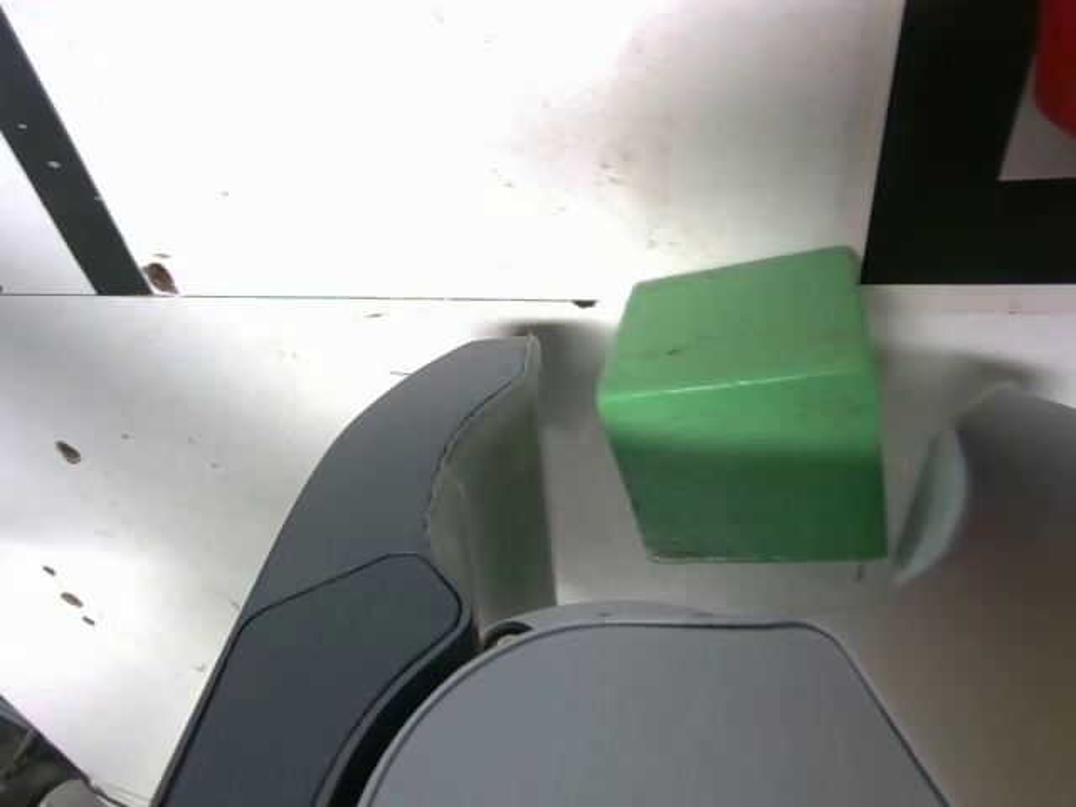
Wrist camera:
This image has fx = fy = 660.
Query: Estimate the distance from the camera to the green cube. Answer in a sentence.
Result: The depth of the green cube is 94 mm.
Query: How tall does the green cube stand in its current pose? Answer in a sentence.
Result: The green cube rises 42 mm from the table.
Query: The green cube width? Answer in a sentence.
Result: The width of the green cube is 38 mm.
